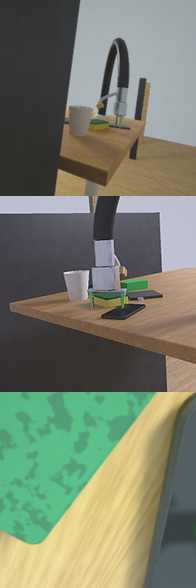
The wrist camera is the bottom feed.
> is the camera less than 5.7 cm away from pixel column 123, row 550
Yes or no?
No
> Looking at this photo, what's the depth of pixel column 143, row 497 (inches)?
About 3.8 in from the camera.
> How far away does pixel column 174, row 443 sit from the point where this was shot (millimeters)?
Its depth is about 80 mm.
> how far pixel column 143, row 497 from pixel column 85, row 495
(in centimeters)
2.0 cm
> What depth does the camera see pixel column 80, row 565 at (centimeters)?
Somewhere near 11.1 cm.
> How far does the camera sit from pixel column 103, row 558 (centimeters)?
The camera is 10.9 cm from pixel column 103, row 558.
